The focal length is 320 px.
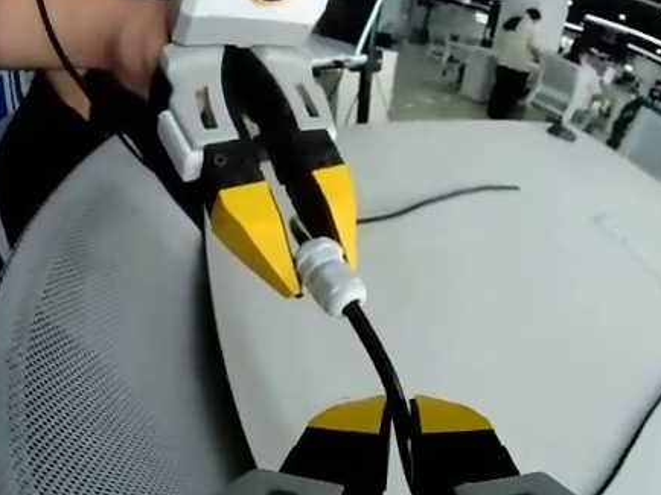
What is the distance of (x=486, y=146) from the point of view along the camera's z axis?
61.1 cm

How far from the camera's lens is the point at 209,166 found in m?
0.117

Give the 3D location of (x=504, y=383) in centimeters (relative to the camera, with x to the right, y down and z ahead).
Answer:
(14.3, 11.8, 22.7)

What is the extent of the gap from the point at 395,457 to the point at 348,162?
0.439m

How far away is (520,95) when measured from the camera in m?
2.792

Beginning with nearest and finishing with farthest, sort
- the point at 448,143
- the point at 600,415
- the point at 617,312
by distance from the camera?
the point at 600,415, the point at 617,312, the point at 448,143

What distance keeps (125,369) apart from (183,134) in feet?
0.574

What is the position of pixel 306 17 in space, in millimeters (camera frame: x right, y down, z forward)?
(-18, -118, 137)

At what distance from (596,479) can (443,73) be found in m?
5.040

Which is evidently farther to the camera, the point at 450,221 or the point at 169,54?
the point at 450,221

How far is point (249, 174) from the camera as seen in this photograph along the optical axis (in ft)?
0.404

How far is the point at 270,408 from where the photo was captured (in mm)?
221

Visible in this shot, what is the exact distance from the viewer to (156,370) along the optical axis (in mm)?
215

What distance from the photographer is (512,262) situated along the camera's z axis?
0.340 meters

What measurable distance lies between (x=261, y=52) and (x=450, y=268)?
283mm

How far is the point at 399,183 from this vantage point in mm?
472

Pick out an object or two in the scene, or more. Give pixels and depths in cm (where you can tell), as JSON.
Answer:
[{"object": "cable", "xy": [378, 354]}, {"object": "gland", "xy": [322, 271], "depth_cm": 12.1}]

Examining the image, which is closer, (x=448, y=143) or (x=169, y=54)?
(x=169, y=54)
